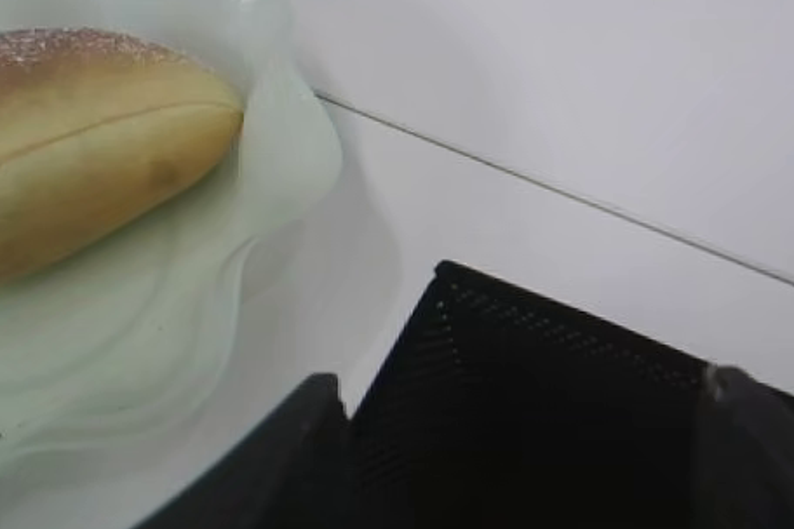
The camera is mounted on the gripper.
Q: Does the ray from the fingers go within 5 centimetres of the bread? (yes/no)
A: No
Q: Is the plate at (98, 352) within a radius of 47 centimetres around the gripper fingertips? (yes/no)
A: Yes
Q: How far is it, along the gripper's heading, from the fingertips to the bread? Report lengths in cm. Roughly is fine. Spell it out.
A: Fifteen centimetres
